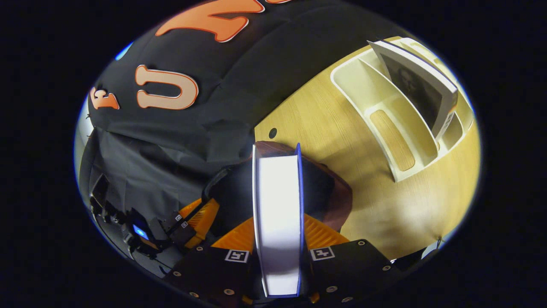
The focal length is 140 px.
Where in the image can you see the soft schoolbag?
[337, 201]

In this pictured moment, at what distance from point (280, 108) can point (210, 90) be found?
1.151 ft

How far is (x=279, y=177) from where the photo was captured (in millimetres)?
113

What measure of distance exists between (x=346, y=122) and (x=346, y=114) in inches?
1.34

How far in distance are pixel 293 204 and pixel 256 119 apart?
666 mm

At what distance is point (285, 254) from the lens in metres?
0.087

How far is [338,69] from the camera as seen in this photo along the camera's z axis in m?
0.195

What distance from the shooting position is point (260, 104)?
61.0 centimetres

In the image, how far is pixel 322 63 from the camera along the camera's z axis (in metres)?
0.420

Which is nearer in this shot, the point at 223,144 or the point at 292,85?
the point at 292,85

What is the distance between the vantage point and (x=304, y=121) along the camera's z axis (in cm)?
51.4

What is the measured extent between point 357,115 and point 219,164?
0.898 metres

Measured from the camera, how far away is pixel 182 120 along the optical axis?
51.9 cm

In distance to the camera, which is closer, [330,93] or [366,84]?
[366,84]

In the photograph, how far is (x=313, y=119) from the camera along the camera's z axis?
0.480m

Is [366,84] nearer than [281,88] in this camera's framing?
Yes

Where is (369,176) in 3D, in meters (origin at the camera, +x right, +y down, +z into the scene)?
(0.245, 0.057, 0.292)

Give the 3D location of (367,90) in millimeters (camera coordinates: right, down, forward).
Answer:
(224, -183, 240)
